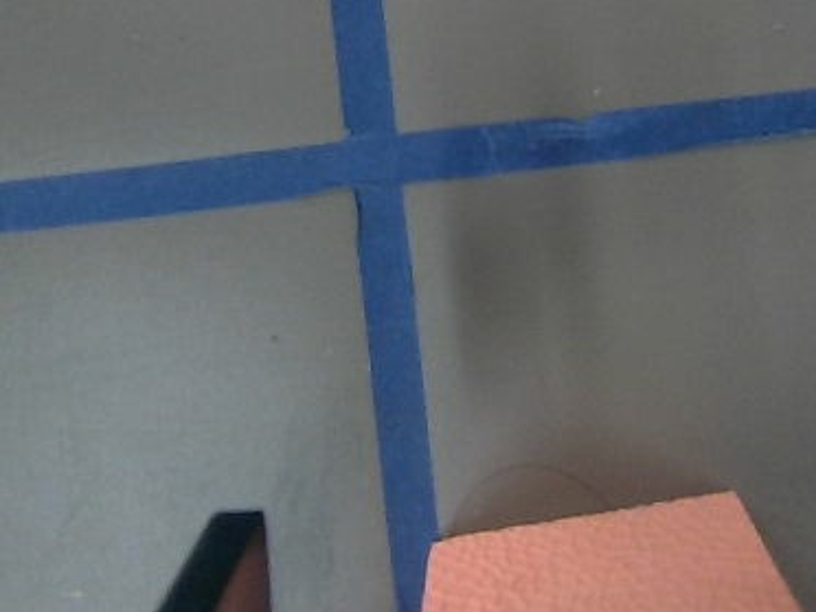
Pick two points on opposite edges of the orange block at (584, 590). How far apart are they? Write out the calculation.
Physical size ≈ 6.0 cm
Edge pixels: (426, 590), (788, 590)
Apparent size = 788 − 426 = 362 px
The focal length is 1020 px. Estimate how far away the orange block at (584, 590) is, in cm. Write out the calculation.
Distance = focal length × physical size ÷ apparent size = 1020 × 6.0 ÷ 362 = 16.9 cm
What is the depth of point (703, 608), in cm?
15.5
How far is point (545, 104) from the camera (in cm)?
19.4
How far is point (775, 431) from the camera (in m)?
0.196
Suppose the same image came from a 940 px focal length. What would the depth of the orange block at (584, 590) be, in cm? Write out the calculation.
Distance = focal length × physical size ÷ apparent size = 940 × 6.0 ÷ 362 = 15.6 cm
